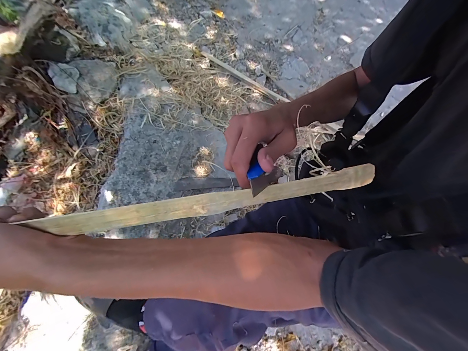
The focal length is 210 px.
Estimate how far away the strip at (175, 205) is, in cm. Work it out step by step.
Edges: (41, 229), (375, 176)
Actual size ≈ 33.3 cm
Size in pixels = √((375 - 41)² + (229 - 176)²) = 338 px
Distance = focal length · actual size / size in pixels = 210 · 33.3 / 338 = 20.7 cm
